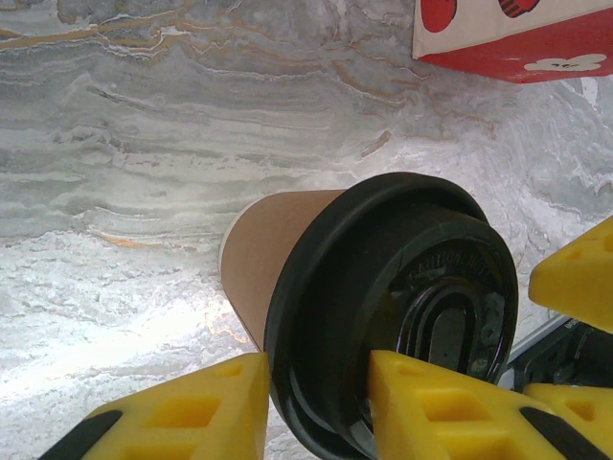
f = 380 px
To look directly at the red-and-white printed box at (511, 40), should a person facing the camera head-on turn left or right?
left

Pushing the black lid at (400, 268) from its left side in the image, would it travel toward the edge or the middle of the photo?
the edge

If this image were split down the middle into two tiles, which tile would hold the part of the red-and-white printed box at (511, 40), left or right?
right

